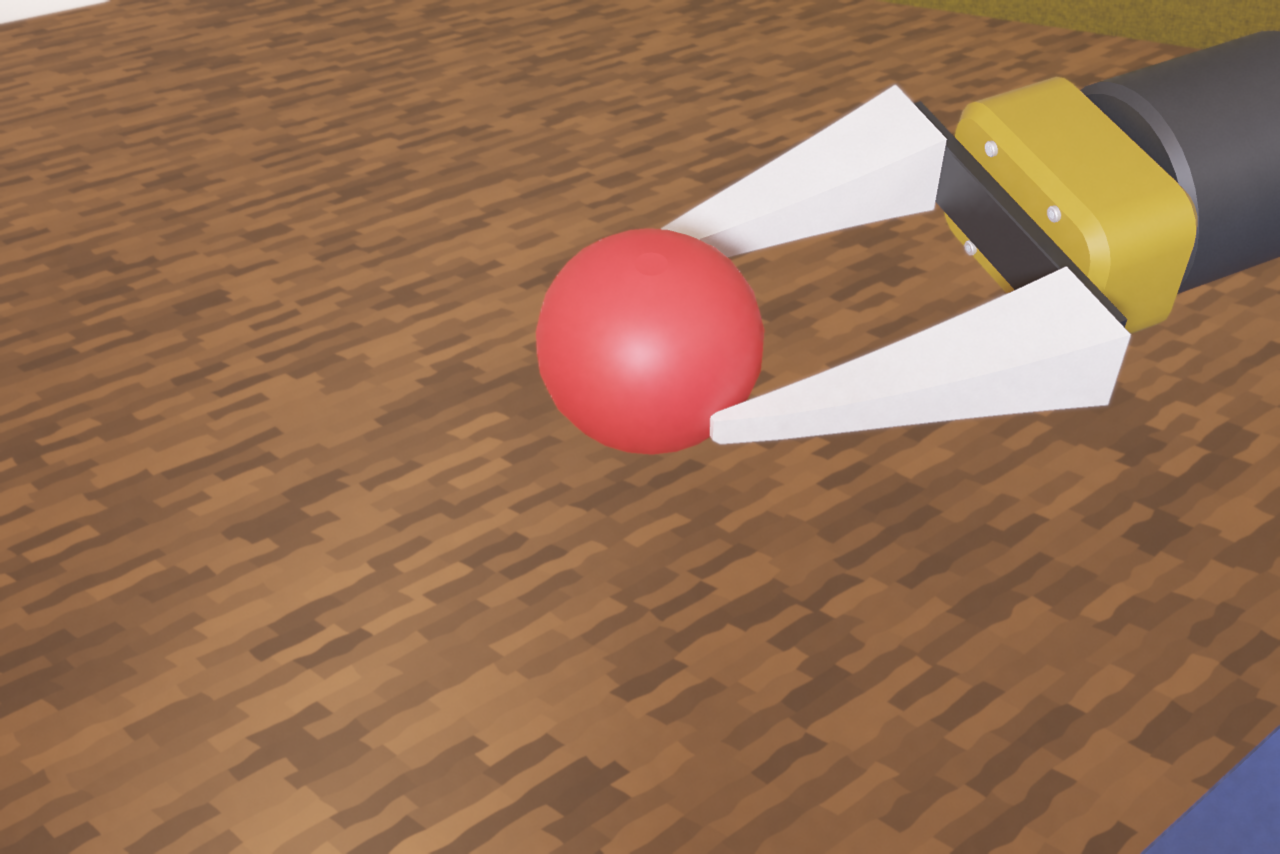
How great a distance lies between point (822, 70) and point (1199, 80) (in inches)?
119.15

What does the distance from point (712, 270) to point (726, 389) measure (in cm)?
3.4

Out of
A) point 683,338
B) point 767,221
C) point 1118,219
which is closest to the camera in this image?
point 683,338

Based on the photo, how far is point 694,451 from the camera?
2.046 metres

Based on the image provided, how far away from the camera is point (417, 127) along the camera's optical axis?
10.496 ft

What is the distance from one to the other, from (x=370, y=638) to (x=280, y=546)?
0.223 m

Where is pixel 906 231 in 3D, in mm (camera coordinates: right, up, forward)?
(431, 316, 2664)

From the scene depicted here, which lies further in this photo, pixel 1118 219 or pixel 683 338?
pixel 1118 219

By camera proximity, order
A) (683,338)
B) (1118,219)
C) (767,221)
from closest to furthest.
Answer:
(683,338)
(1118,219)
(767,221)

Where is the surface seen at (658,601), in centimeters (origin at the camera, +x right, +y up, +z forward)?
(2.0, -18.7, 176.1)

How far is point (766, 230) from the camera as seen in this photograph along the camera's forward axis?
1.711 feet

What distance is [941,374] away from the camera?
1.540 ft

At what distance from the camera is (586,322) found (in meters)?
0.455

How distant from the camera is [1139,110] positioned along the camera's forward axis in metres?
0.508

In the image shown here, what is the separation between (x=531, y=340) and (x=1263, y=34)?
183.7cm

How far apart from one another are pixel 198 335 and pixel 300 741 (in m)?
0.973

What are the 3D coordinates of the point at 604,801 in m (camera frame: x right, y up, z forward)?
(-0.032, -0.338, 1.486)

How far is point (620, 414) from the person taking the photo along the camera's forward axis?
0.458 m

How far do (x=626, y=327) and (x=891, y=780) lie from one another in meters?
1.131

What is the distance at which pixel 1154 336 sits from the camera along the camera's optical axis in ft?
7.543

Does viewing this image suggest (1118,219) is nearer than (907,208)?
Yes

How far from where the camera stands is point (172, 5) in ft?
13.446
